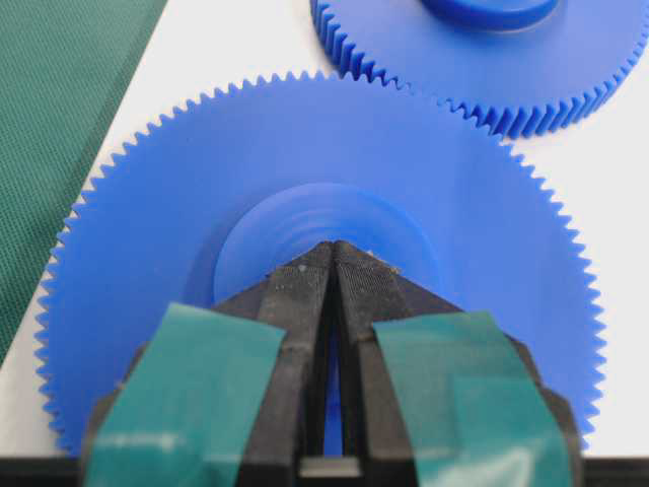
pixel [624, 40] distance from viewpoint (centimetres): 21
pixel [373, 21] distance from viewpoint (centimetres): 20
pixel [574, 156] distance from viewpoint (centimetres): 21
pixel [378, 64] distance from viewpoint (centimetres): 20
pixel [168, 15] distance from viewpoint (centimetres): 22
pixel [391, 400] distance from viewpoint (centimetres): 7
